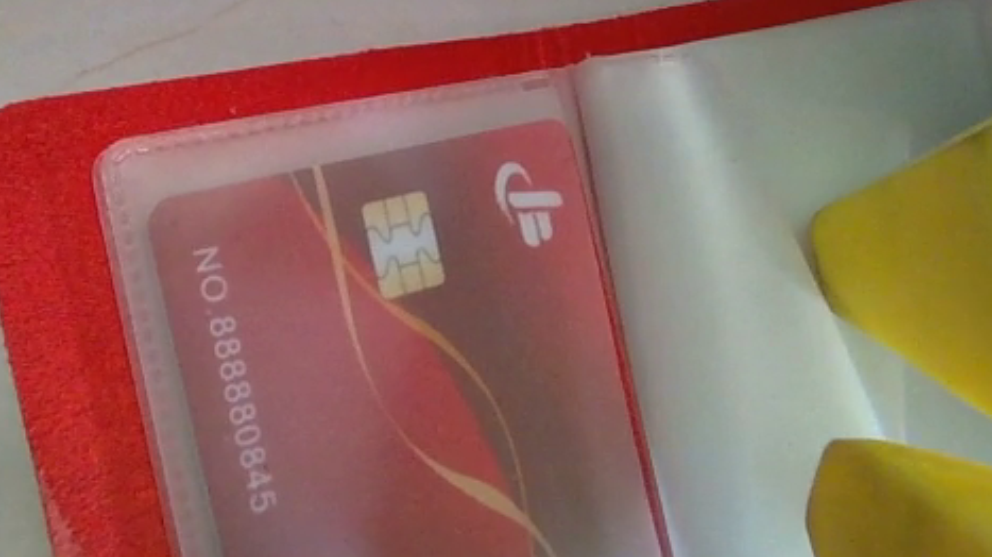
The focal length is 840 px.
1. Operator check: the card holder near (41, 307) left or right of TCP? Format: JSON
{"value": "left"}
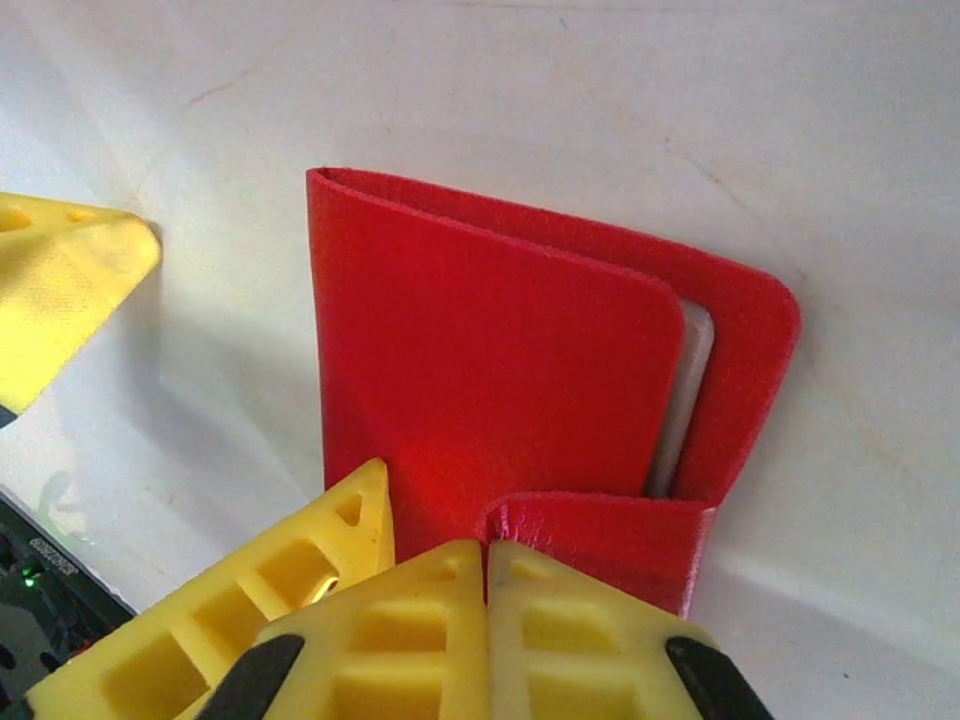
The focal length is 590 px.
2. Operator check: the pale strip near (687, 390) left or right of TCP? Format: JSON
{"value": "right"}
